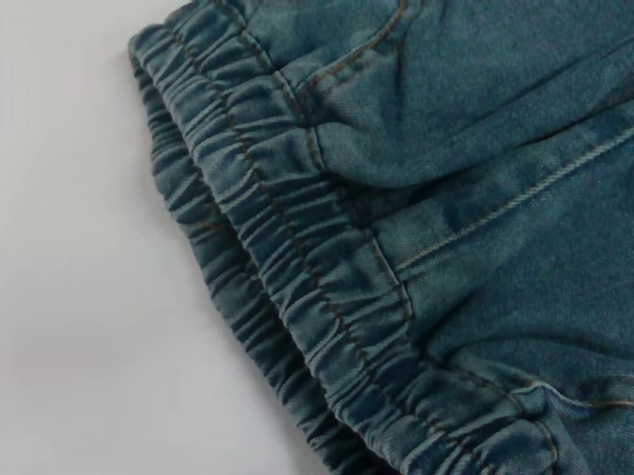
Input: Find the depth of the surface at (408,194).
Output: Roughly 0.206 metres from the viewpoint.
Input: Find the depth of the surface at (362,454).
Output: Roughly 0.219 metres from the viewpoint.
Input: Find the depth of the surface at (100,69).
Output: Roughly 0.251 metres from the viewpoint.
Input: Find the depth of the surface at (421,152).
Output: Roughly 0.207 metres from the viewpoint.
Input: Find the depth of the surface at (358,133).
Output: Roughly 0.207 metres from the viewpoint.
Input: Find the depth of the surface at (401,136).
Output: Roughly 0.208 metres from the viewpoint.
